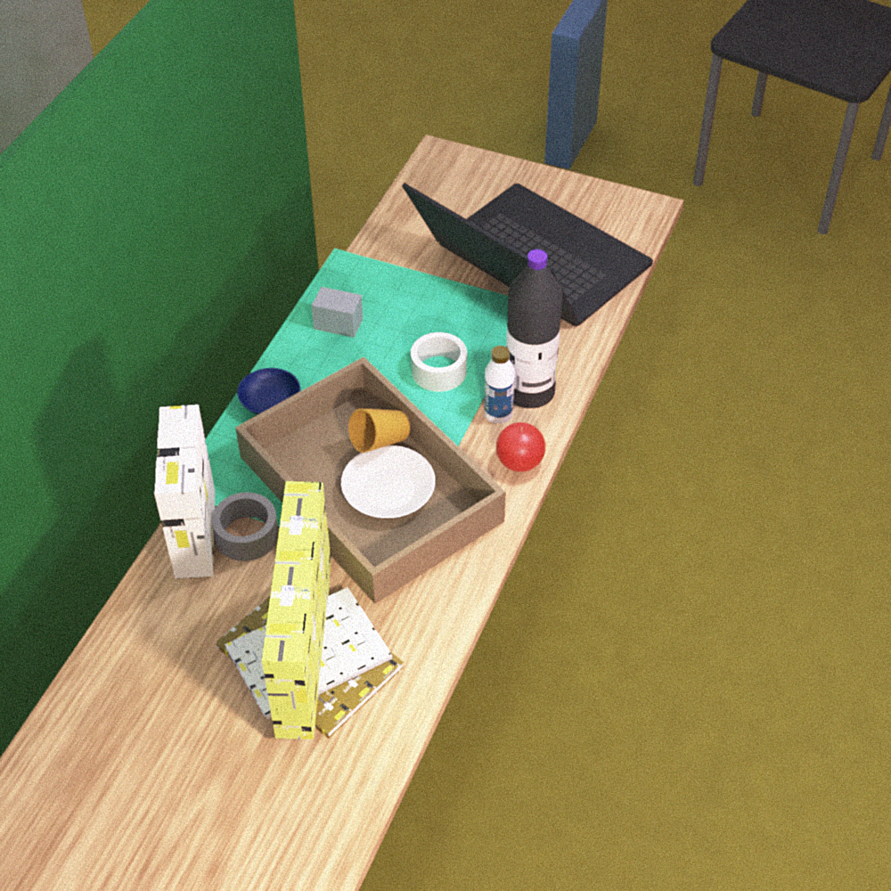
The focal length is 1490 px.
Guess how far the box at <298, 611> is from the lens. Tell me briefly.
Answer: Close to 6.6 ft.
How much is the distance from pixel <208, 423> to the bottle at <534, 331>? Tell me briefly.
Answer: About 3.3 ft apart.
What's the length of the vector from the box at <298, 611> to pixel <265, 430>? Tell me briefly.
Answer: The distance is about 1.7 ft.
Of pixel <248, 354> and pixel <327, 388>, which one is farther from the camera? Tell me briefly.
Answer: It's pixel <248, 354>.
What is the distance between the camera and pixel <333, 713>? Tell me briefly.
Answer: 7.1 ft from the camera.
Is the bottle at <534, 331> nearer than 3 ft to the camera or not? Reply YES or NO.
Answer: NO.
